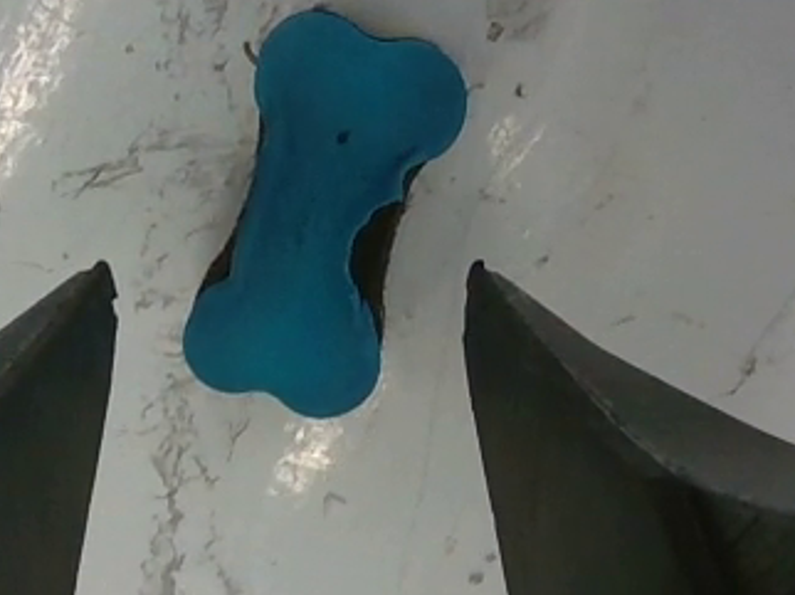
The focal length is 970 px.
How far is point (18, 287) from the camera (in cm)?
20.2
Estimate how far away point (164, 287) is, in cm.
20.1
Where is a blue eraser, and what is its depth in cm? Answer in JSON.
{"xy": [361, 109], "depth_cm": 16.9}
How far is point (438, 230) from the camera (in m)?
0.20
